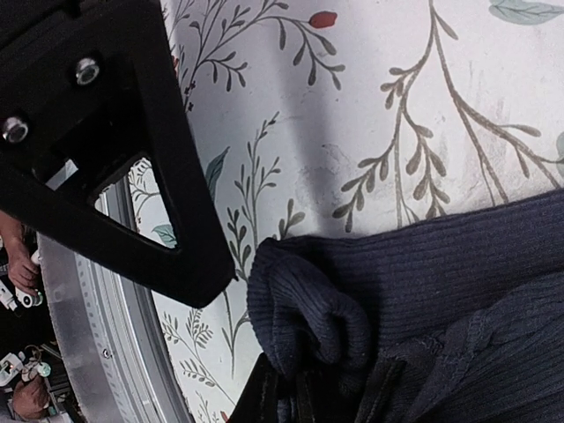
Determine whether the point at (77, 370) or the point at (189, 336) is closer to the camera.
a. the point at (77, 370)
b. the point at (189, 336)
b
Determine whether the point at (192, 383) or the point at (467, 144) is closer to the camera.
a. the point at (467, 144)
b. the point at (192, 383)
a
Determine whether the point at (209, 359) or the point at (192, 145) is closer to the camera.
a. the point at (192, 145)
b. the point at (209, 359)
a
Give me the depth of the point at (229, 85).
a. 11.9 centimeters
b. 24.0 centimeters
a
